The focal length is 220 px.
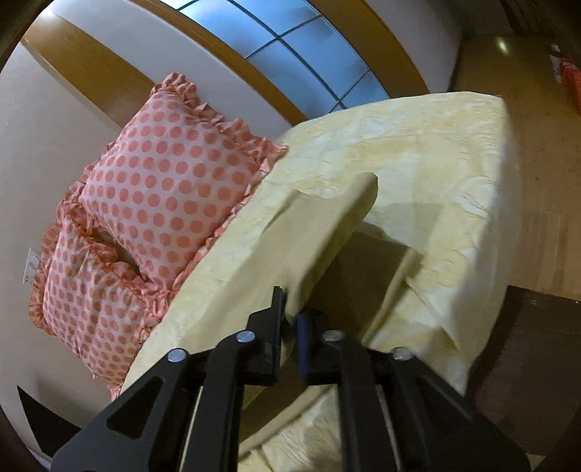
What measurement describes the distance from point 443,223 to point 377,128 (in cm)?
16.2

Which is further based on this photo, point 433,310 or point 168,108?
point 168,108

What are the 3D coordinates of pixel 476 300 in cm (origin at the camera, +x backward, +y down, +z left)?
(-8.1, 3.2, -9.4)

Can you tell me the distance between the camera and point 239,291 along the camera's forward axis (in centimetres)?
21.9

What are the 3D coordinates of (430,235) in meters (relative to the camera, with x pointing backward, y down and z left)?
(-0.118, -0.001, -0.085)

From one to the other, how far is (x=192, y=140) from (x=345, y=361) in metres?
0.490

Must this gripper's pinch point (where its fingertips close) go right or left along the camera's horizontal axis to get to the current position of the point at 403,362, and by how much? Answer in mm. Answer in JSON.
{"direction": "right", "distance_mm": 37}

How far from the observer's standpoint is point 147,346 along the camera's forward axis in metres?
0.384

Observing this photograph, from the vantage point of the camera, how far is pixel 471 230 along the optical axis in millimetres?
97

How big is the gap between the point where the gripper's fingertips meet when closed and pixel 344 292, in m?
0.033

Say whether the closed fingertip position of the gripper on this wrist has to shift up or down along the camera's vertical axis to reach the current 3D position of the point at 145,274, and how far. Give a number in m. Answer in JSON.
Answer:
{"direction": "down", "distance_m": 0.061}

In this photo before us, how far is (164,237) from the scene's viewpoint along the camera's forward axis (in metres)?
0.419

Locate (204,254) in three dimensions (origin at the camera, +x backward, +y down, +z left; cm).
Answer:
(-43.0, 3.4, 17.7)

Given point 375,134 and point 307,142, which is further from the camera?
point 307,142

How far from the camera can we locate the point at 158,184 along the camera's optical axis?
0.400 meters

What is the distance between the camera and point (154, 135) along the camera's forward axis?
0.393 m

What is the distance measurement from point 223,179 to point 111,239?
403 millimetres

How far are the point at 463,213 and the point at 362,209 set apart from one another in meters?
0.067

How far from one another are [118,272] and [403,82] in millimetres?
1648

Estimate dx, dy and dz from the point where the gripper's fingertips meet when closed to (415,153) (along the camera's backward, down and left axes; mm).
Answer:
(-32, -109, -106)

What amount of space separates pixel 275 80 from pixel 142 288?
103.0cm

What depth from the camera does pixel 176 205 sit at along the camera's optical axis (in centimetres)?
41.1

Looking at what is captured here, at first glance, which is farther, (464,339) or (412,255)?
(412,255)

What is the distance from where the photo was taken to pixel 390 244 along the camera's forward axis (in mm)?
132

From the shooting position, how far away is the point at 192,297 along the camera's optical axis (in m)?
0.335

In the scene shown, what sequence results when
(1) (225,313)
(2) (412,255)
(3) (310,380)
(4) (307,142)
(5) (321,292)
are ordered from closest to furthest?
(3) (310,380) < (2) (412,255) < (5) (321,292) < (1) (225,313) < (4) (307,142)

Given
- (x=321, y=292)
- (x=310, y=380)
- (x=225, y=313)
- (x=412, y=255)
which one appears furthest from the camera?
(x=225, y=313)
